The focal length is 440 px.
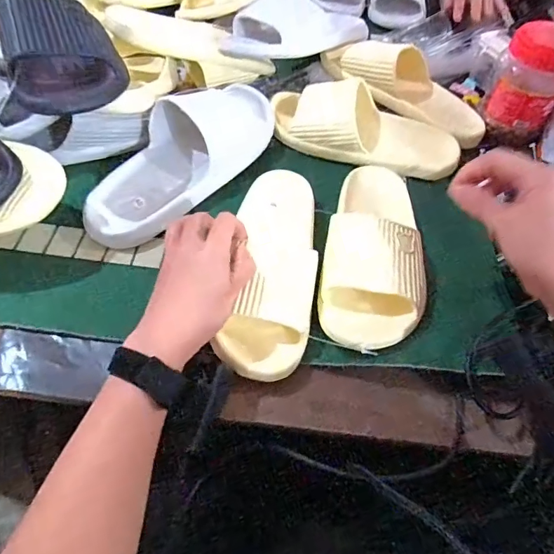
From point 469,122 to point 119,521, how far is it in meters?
0.611

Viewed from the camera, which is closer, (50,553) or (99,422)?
(50,553)

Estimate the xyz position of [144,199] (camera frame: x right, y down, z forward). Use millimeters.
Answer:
(-149, -88, 489)

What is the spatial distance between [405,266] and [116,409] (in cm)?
27.9

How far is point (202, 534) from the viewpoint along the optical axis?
13.70 inches

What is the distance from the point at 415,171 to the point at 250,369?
330 mm

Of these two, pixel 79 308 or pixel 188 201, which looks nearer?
pixel 79 308

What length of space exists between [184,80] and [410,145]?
347 mm

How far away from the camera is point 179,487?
1.158ft

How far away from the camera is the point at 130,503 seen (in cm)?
33.1

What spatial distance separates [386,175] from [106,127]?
0.338 meters

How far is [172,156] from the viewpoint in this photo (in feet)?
1.687

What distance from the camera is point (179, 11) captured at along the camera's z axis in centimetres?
67.8

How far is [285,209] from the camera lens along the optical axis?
490 mm

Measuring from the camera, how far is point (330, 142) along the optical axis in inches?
21.18

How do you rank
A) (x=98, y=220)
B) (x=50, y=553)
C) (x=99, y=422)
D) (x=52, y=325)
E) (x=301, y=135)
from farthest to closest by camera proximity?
1. (x=301, y=135)
2. (x=98, y=220)
3. (x=52, y=325)
4. (x=99, y=422)
5. (x=50, y=553)

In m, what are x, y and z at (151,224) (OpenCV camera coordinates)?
(-0.135, -0.058, 0.472)

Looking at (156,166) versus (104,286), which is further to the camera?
(156,166)

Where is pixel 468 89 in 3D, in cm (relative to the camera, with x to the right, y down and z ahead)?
(30.0, -29.5, 66.8)

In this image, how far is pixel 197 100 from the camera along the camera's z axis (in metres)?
0.498

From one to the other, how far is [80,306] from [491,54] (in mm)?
640

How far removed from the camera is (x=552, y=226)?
316 millimetres

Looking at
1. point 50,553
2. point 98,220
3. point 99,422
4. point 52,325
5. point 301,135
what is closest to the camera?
point 50,553
